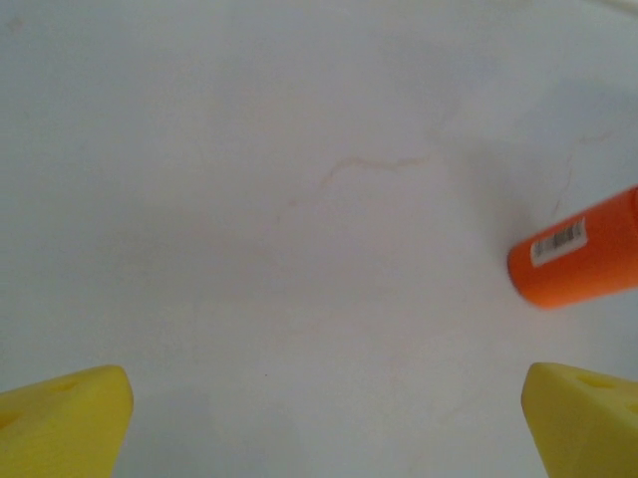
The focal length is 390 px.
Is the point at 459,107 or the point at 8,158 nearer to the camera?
the point at 8,158

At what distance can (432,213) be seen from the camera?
10.69 inches

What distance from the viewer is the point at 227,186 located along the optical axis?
0.230 m

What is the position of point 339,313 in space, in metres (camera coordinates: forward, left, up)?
(0.223, -0.011, -0.042)

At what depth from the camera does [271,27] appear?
291 mm

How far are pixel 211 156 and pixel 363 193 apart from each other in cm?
9.9

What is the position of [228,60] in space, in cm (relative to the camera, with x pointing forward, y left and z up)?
(26.6, 6.2, 12.2)

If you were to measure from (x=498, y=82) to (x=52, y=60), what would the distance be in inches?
13.65

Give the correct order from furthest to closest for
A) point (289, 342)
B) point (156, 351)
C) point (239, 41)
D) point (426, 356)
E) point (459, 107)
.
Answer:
point (459, 107), point (239, 41), point (426, 356), point (289, 342), point (156, 351)

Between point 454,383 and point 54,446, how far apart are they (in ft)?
0.681

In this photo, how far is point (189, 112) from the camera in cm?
24.1

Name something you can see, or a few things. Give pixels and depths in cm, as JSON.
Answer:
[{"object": "bottle", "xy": [578, 249], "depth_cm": 22.3}]

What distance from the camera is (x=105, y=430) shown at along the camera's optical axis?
0.284ft

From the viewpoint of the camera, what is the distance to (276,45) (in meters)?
0.286

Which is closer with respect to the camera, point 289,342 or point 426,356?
point 289,342

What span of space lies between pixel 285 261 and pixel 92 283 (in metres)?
0.098

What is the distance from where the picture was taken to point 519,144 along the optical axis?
0.331 meters

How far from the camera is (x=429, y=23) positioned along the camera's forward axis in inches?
14.00
